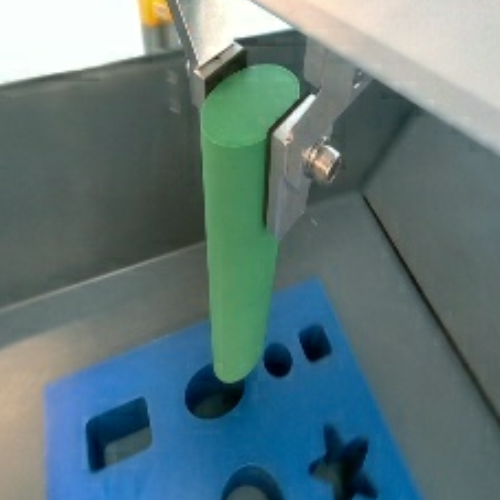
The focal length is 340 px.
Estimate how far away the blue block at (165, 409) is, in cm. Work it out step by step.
Physical span ≈ 23.6 cm
Edges: (47, 409), (377, 409)
Span in pixels = 377 - 47 = 330 px
Distance from the camera = focal length × physical span / span in pixels = 340 × 23.6 / 330 = 24.3 cm
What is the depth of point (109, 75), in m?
0.276
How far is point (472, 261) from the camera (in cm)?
32.3
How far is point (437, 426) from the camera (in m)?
0.294
